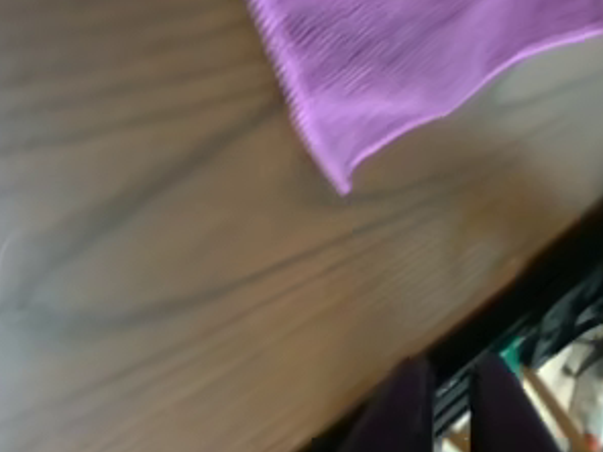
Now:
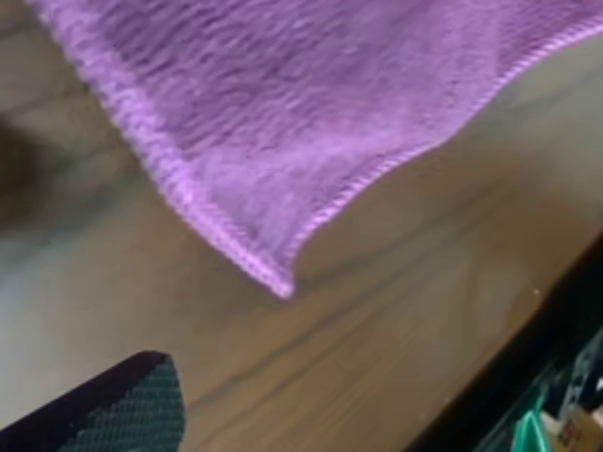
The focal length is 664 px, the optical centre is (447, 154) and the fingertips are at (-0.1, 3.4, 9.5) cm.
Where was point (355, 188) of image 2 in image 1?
[390, 135]
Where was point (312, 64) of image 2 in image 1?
[375, 53]
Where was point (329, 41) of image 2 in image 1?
[384, 41]
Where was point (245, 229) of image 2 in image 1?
[329, 145]
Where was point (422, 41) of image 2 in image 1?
[437, 47]
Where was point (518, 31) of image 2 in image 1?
[497, 47]
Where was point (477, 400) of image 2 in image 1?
[464, 334]
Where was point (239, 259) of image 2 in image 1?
[322, 164]
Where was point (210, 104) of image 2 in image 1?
[323, 69]
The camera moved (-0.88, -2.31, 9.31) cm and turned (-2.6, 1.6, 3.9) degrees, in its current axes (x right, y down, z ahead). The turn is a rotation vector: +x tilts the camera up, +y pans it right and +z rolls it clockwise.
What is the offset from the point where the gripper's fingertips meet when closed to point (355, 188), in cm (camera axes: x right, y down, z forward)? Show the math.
Same point in image 1: (390, 135)
Lens distortion: small
Without the rotation = (390, 135) rotated by (2.6, -1.6, -3.9) degrees = (369, 109)
Shift in y = 109 - 188 = -79 px
Pixels from centre = 109 - 154 = -45 px
Depth = (focal length × move down - pixels from centre × move ahead) / shift = (664 × (-2.31) - (-45) × 9.31) / (-79) = (-1533.84 - (-418.95)) / (-79) = -1114.89 / (-79) = 14.1 cm
Right of the camera = (x - centre x) × depth / focal length = (355 - 447) × 14.1 / 664 = -2.0 cm
Down from the camera = (y - centre y) × depth / focal length = (188 - 154) × 14.1 / 664 = 0.7 cm
From the fingertips = (right, down, depth) - fingertips = (-2.0, 0.7, 14.1) - (-0.1, 3.4, 9.5) = (-1.9, -2.7, 4.6) cm
Between the fingers? no
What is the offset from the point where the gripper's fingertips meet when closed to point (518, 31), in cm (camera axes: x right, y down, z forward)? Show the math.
Same point in image 1: (497, 47)
Lens distortion: small
Without the rotation = (497, 47) rotated by (2.6, -1.6, -3.9) degrees = (470, 13)
Shift in x = 470 - 518 = -48 px
Pixels from centre = 470 - 447 = 23 px
Depth = (focal length × move right - pixels from centre × move ahead) / shift = (664 × (-0.88) - 23 × 9.31) / (-48) = (-584.32 - 214.13) / (-48) = -798.45 / (-48) = 16.6 cm
Right of the camera = (x - centre x) × depth / focal length = (518 - 447) × 16.6 / 664 = 1.8 cm
Down from the camera = (y - centre y) × depth / focal length = (31 - 154) × 16.6 / 664 = -3.1 cm
From the fingertips = (right, down, depth) - fingertips = (1.8, -3.1, 16.6) - (-0.1, 3.4, 9.5) = (1.9, -6.5, 7.1) cm
Between the fingers? no
